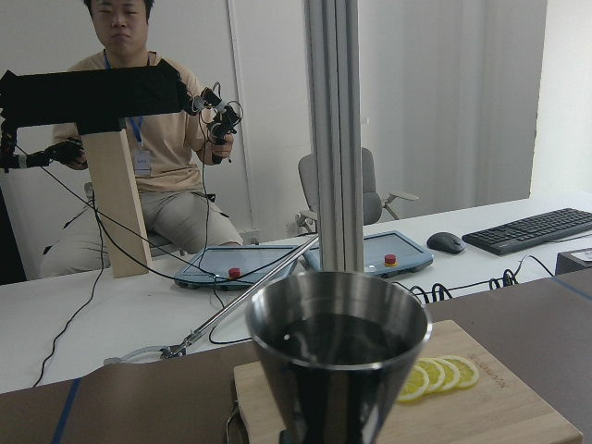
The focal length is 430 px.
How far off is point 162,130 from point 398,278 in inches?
41.21

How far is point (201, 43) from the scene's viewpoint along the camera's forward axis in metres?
2.290

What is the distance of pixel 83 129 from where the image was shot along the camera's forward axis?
1066 millimetres

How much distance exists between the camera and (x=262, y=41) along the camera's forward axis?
236.5 centimetres

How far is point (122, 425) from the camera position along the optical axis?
0.516 metres

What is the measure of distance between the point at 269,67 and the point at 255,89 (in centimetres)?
14.1

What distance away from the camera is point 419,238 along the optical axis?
129.7cm

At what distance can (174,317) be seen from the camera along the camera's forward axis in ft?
3.156

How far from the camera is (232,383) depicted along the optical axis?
0.573 m

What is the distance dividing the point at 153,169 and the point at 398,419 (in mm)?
1347

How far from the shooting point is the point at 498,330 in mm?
636

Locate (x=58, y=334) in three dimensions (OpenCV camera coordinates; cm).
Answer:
(-51.7, 23.9, 93.4)

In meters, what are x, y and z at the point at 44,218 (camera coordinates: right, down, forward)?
(-1.340, -0.030, 2.288)

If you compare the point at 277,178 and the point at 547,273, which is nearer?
the point at 547,273

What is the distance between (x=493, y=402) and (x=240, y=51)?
225.4 centimetres

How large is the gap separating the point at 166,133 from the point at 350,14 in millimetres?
1213

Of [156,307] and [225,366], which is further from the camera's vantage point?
[156,307]

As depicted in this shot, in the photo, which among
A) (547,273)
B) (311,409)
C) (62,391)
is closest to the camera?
(311,409)

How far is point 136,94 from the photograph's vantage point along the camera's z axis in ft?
3.492

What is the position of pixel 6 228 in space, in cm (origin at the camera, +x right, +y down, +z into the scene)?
(-148.0, 1.8, 218.4)

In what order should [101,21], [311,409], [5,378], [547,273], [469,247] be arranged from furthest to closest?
[101,21] → [469,247] → [547,273] → [5,378] → [311,409]

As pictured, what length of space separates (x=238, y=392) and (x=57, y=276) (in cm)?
97.9

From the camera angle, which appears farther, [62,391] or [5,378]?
[5,378]
